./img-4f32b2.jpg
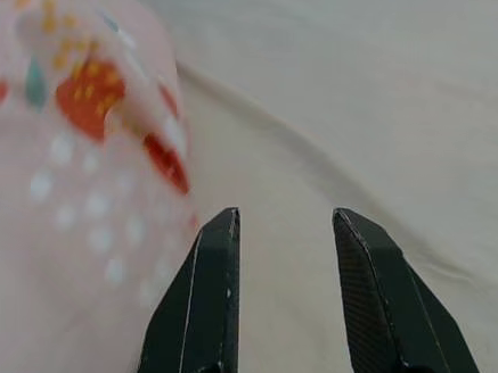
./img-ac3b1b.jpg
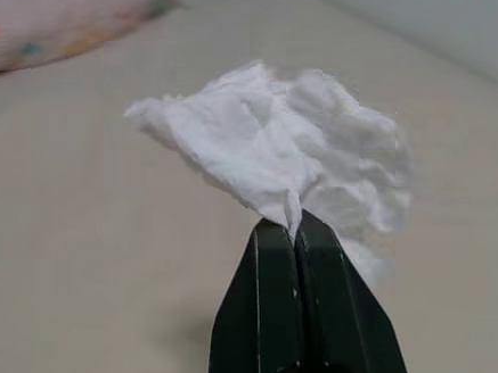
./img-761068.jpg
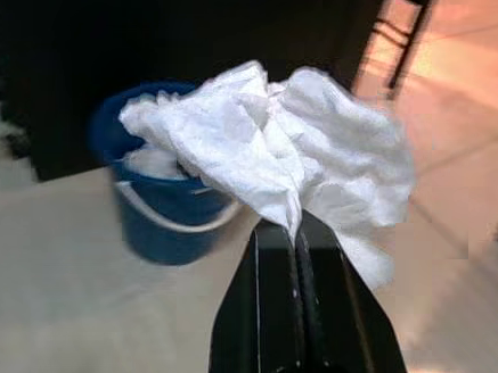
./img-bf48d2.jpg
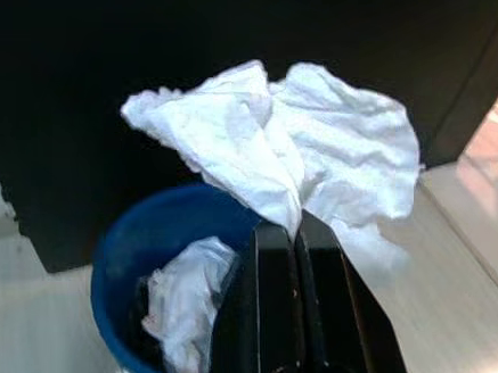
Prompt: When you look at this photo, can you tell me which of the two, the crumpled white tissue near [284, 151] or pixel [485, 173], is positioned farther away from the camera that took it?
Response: Pixel [485, 173].

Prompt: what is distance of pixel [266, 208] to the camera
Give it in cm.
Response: About 10.1 cm.

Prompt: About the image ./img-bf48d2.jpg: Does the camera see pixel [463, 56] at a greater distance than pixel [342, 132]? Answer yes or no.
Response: Yes.

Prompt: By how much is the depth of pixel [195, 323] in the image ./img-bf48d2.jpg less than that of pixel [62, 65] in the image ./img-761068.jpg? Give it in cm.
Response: 19.9 cm.

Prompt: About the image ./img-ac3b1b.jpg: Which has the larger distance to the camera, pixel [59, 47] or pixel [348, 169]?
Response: Pixel [59, 47].

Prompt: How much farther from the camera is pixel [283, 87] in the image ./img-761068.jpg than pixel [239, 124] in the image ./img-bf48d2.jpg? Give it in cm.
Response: 3.1 cm.

